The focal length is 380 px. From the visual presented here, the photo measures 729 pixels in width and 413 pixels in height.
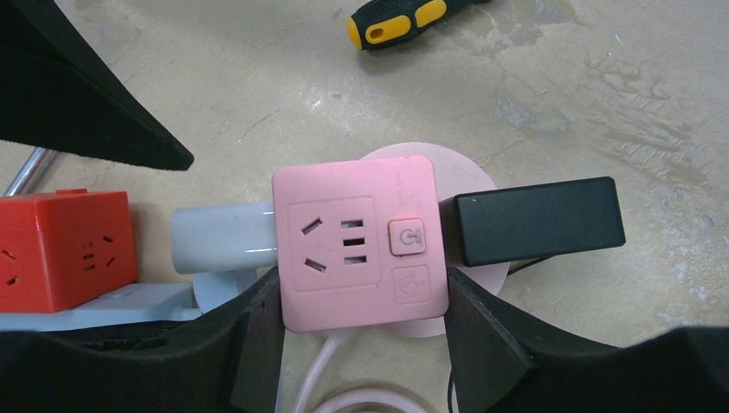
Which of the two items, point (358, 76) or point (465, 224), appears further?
point (358, 76)

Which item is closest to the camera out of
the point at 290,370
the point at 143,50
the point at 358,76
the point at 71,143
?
the point at 71,143

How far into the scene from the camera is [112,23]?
29.4 centimetres

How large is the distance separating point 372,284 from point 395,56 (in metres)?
0.178

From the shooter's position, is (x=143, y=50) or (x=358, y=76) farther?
(x=143, y=50)

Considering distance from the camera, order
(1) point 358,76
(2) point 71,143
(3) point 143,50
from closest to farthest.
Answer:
(2) point 71,143 < (1) point 358,76 < (3) point 143,50

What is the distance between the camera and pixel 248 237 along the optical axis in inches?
5.80

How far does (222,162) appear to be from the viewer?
25.6 centimetres

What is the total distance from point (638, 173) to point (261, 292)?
0.222 metres

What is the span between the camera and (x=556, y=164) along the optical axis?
0.733ft

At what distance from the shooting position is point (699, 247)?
0.203 meters

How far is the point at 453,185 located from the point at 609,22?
0.160 meters

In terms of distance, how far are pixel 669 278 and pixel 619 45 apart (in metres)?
0.145

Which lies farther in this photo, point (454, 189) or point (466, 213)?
point (454, 189)

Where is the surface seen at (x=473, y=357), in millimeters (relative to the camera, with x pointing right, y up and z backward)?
(30, -42, -103)

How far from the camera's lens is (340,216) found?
13.4 cm

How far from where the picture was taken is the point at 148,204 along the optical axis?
0.846 feet

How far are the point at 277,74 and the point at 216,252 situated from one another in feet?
0.526

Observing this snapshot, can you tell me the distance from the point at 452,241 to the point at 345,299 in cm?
5.3

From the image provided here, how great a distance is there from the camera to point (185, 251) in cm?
14.6

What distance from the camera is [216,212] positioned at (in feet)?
0.491

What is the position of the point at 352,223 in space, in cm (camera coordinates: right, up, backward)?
(-0.4, -0.6, -13.5)

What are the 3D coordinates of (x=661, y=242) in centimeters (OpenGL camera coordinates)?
(16.8, -2.1, -20.6)
